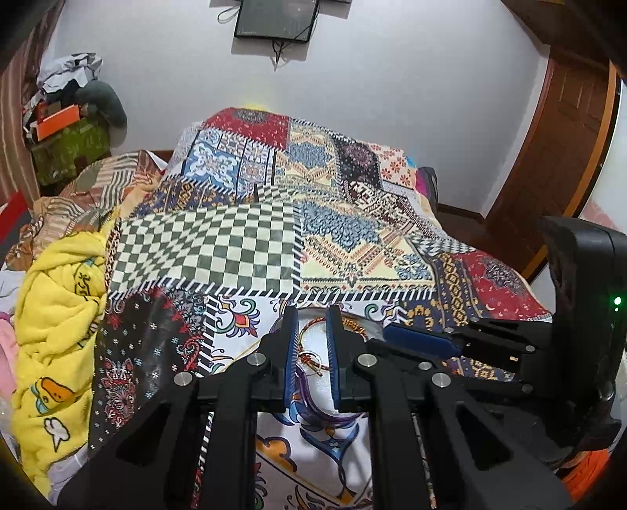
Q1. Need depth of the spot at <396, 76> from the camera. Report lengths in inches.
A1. 44 in

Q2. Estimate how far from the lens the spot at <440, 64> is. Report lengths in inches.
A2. 40 in

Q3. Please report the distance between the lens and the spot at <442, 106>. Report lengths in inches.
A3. 49 in

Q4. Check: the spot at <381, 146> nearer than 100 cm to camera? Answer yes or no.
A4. yes

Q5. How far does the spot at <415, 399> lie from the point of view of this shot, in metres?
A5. 0.06 m

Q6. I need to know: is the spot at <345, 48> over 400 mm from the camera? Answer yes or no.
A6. yes

